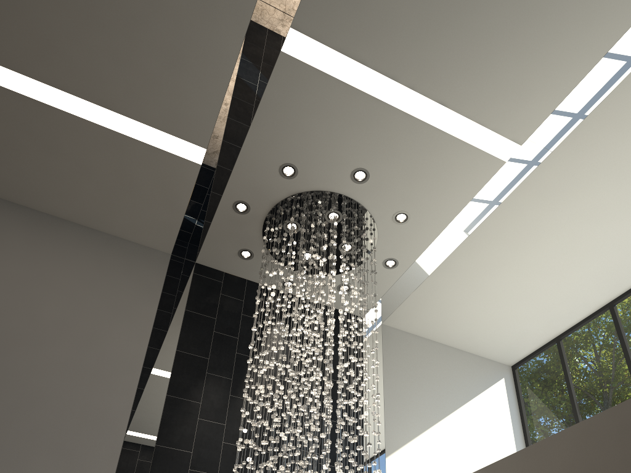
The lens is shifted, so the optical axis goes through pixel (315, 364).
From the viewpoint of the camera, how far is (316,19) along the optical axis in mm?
4099

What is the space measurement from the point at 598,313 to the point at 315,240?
384 cm

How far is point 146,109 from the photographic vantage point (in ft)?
15.7

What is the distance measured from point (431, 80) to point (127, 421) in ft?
13.6

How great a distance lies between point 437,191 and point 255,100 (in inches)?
79.2

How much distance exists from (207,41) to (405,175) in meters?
2.15

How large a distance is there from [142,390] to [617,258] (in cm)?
549

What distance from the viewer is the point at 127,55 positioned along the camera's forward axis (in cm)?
439

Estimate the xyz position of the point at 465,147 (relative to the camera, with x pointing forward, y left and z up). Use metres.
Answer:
(4.98, -1.41, 2.03)

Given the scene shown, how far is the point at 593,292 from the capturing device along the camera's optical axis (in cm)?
663

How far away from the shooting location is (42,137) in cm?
509

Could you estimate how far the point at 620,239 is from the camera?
587 cm

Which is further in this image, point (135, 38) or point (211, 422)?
point (211, 422)

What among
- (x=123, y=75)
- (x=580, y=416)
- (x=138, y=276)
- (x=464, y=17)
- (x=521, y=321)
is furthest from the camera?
(x=521, y=321)

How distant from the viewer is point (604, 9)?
3955 mm

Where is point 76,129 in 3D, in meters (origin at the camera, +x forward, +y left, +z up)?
(5.00, 2.25, 2.21)

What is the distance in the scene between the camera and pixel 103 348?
545 cm

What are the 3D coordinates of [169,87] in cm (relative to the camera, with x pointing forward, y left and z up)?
(461, 127, 240)

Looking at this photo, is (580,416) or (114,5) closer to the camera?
(114,5)

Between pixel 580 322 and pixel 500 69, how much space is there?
3.90 metres

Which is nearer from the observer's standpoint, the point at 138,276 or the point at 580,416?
the point at 138,276

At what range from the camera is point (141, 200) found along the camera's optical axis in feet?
18.7

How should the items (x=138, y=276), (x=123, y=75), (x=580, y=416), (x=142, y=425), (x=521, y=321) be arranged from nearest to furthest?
(x=123, y=75) → (x=142, y=425) → (x=138, y=276) → (x=580, y=416) → (x=521, y=321)
